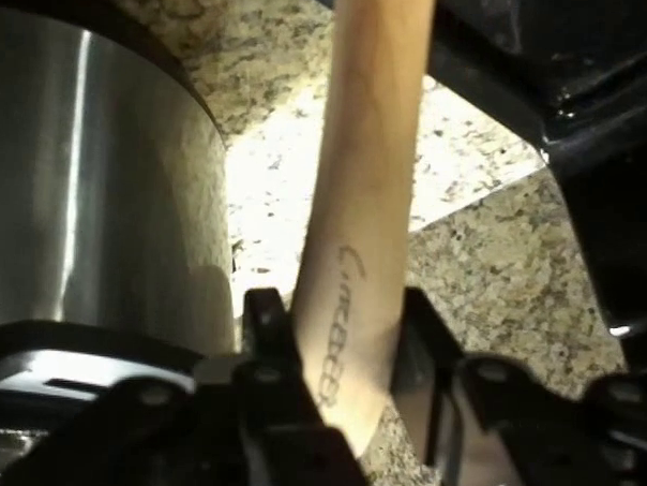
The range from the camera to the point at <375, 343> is 158 mm.
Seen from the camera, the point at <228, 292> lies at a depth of 348 mm.
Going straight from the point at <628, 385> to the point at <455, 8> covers 202 mm.
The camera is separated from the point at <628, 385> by 132 mm.
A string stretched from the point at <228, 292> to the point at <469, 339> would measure 205 mm.
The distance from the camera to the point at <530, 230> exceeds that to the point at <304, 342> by 340 mm.
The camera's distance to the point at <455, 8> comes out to 302 mm.
